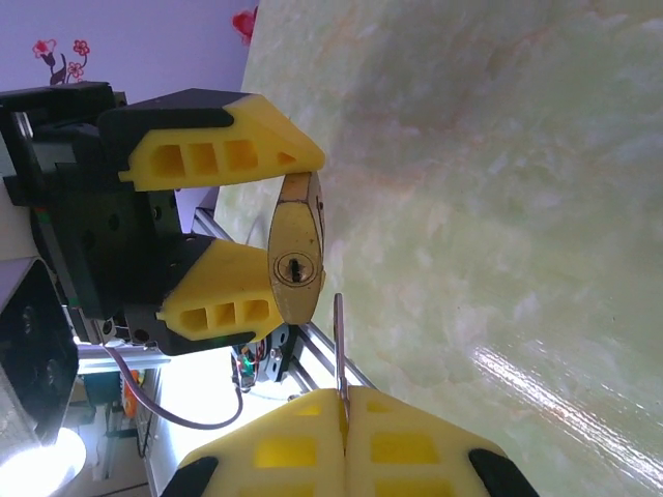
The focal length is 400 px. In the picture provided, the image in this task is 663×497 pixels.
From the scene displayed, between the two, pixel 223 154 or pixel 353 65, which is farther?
pixel 353 65

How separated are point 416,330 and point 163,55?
0.592 m

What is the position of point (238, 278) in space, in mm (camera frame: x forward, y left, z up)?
(159, 38, -11)

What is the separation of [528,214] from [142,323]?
0.658ft

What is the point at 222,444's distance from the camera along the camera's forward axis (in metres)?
0.068

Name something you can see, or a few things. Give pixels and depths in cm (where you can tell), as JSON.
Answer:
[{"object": "key", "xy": [339, 347]}, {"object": "keyhole", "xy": [294, 270], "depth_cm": 13.3}]

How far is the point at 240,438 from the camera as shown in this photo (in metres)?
0.070

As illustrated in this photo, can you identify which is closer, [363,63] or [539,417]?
[539,417]

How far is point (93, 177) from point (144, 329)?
0.062 metres

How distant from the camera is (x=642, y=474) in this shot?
6.76 inches

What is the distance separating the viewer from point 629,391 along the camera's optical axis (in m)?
0.178

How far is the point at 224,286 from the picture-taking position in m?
0.155

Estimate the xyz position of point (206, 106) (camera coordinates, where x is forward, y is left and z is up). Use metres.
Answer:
(0.126, 0.040, 0.045)

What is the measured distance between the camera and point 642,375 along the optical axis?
0.174m

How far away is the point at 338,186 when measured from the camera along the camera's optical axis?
0.375 m

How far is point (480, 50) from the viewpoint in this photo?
25.9cm

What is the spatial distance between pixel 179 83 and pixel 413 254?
1.782 feet

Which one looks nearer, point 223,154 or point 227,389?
point 223,154
